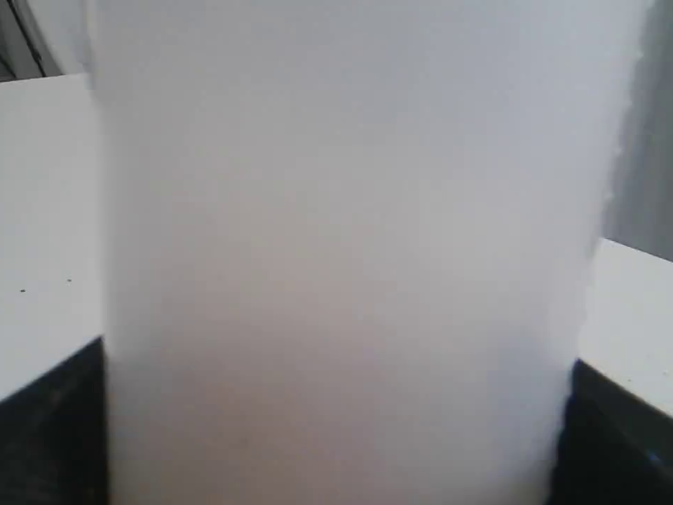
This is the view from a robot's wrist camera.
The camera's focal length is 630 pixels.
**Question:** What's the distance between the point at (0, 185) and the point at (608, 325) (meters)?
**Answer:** 0.413m

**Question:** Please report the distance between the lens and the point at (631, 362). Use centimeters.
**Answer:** 33.3cm

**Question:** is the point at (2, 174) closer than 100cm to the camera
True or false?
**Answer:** True

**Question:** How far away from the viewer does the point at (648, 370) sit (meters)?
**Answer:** 0.329m

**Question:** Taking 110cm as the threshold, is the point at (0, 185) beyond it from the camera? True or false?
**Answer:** False

